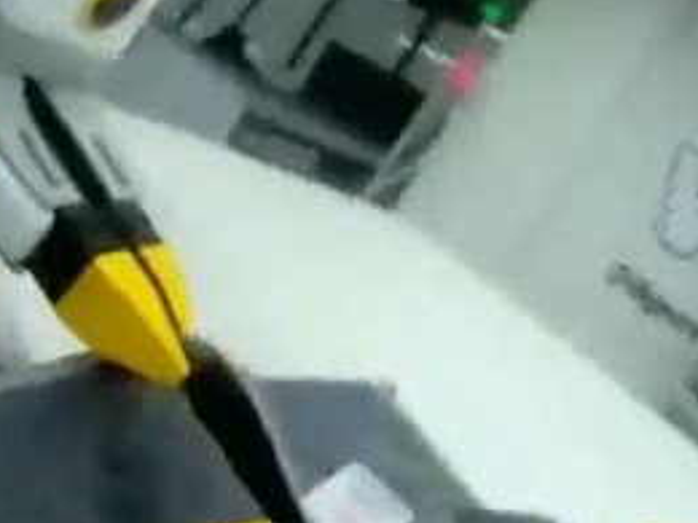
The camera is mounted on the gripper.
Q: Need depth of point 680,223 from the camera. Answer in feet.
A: About 7.6 feet
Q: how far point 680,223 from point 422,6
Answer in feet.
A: About 8.0 feet
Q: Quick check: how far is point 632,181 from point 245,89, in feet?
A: About 5.9 feet
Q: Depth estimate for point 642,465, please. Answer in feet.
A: About 1.8 feet
